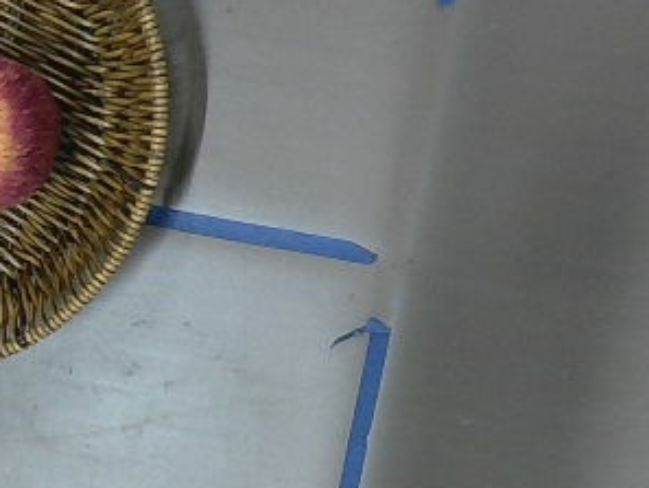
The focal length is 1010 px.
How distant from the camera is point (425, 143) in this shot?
489 millimetres

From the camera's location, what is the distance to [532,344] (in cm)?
49.7

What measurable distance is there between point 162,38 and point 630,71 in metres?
0.22

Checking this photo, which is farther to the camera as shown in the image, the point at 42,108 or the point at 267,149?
the point at 267,149

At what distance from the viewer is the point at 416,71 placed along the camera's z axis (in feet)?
1.59

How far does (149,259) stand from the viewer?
499mm

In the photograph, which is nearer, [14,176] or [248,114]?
[14,176]

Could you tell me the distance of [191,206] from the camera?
0.50m

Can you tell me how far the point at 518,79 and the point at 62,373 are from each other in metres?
0.27

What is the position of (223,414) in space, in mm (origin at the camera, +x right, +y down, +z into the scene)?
(-51, 86, 506)

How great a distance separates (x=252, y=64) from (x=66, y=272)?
0.431 feet

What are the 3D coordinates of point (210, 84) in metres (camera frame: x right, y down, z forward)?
(-0.054, -0.075, 0.489)

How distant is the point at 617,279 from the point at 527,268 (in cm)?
4.4

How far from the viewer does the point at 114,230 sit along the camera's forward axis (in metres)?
0.47

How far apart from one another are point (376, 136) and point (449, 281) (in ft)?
0.26

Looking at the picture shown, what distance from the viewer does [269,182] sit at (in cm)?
49.3

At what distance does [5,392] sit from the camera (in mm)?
509

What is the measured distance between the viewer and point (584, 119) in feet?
1.59

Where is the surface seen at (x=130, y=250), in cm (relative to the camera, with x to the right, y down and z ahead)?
(-9.5, 0.3, 49.9)
